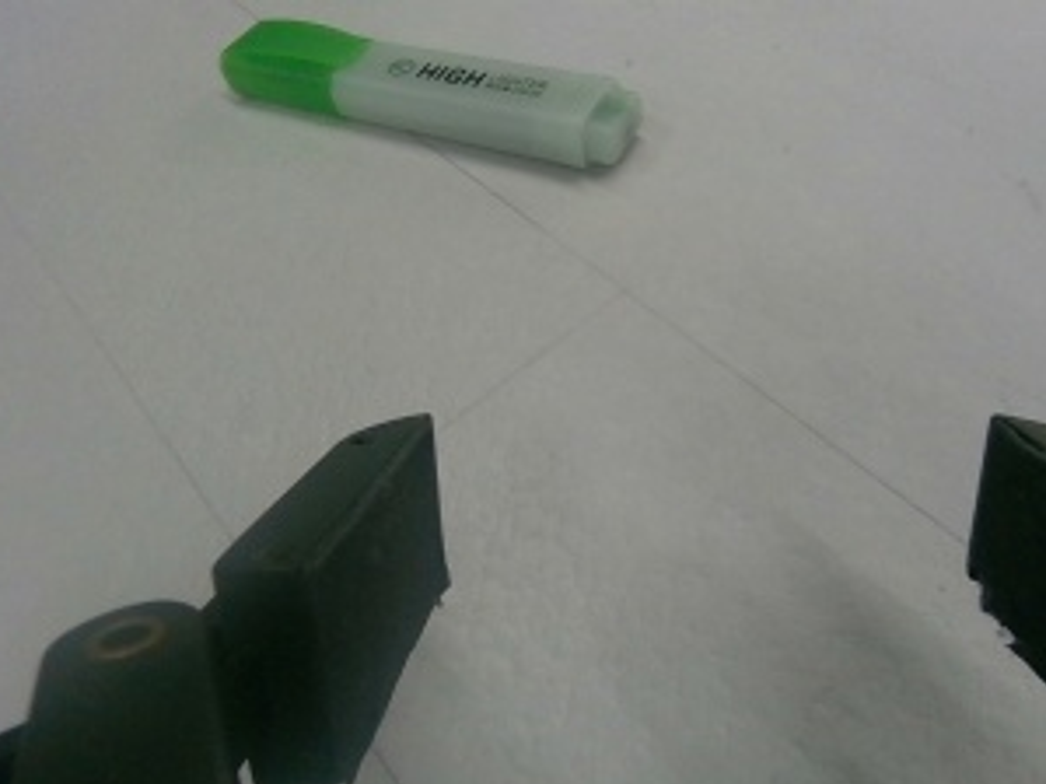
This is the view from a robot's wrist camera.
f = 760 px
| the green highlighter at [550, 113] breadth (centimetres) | 2.2 |
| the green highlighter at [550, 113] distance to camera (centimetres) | 18.4 |
